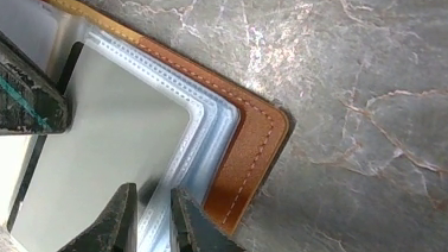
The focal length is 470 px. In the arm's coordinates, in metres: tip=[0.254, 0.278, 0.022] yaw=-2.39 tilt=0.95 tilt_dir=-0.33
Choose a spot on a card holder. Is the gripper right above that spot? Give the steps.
Card holder: pixel (255, 145)
Going straight down, the gripper lands at: (159, 193)
Gap right in the image ≈ 0.031 m
Gap up in the image ≈ 0.017 m
Image right, in the arm's axes = (cos(yaw), sin(yaw)) = (cos(-2.39), sin(-2.39)) = (-0.731, -0.683)
Image up, in the arm's axes = (-sin(yaw), cos(yaw)) = (0.683, -0.731)
Move = gap right * image right + gap up * image up = 0.031 * (-0.731, -0.683) + 0.017 * (0.683, -0.731) = (-0.011, -0.034) m
Goal = tip + move = (0.254, 0.278) + (-0.011, -0.034) = (0.243, 0.244) m
Length of the move = sqrt((-0.011)^2 + (-0.034)^2) = 0.036 m
Lined up (within 0.02 m)? 0.036 >= 0.02, so no
